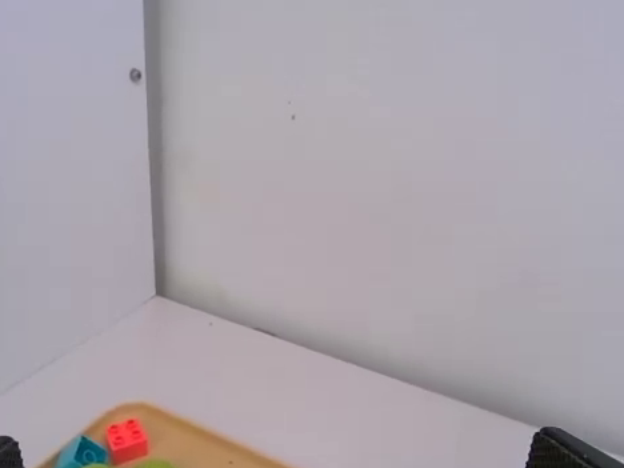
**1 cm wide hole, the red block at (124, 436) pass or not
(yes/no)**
No.

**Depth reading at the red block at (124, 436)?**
48 cm.

